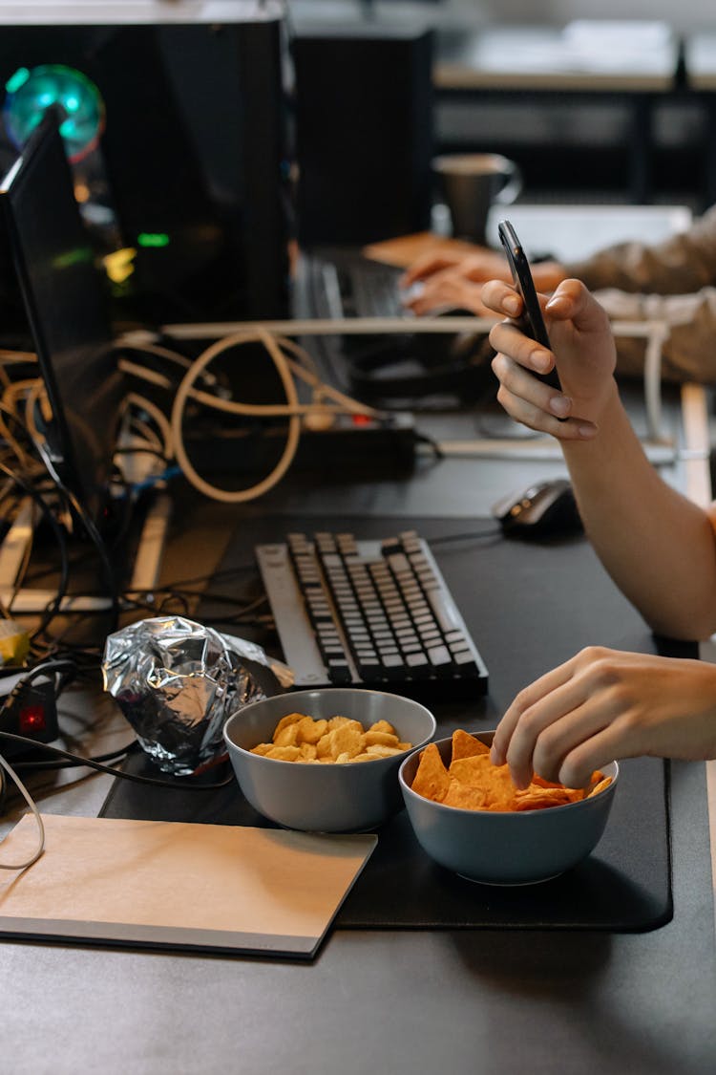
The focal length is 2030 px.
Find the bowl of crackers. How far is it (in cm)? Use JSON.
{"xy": [499, 813], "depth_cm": 132.9}
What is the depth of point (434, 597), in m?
1.79
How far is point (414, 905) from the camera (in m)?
1.36
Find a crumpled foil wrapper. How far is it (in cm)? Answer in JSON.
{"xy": [183, 687], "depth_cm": 150.3}
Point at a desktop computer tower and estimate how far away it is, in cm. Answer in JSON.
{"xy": [362, 135], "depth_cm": 320.8}
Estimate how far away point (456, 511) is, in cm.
210.3
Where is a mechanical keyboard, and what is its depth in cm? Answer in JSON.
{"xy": [368, 615], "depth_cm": 176.1}
